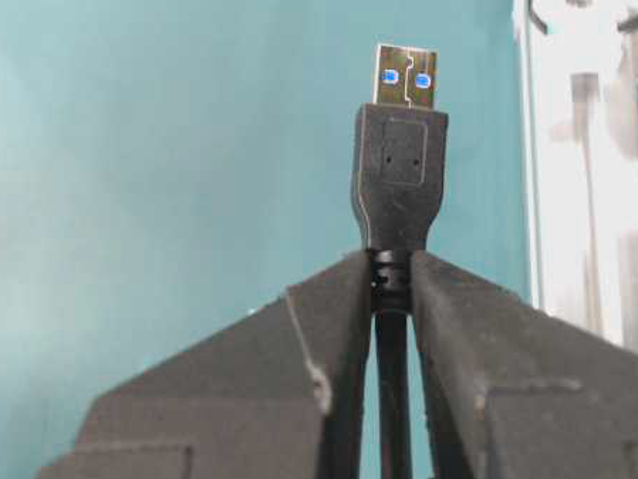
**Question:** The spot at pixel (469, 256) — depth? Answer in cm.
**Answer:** 27 cm

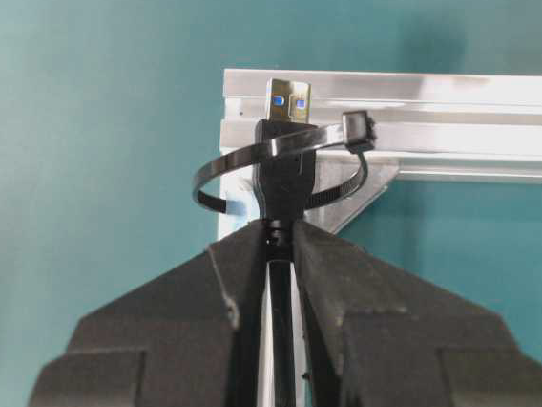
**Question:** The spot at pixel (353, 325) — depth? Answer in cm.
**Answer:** 8 cm

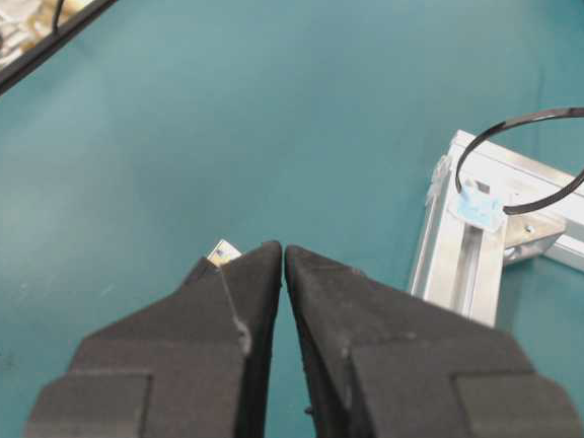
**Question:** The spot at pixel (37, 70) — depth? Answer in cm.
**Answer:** 31 cm

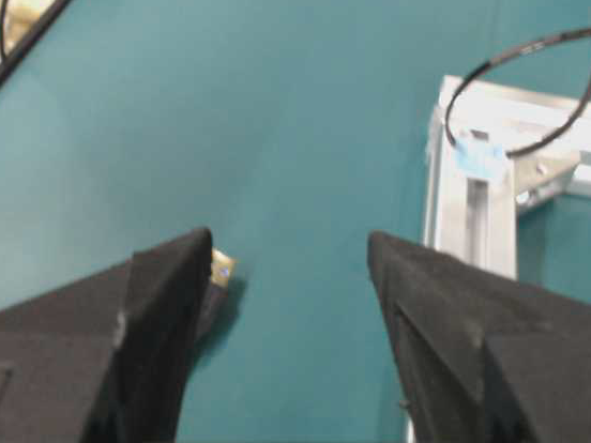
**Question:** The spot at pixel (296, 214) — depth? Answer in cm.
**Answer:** 28 cm

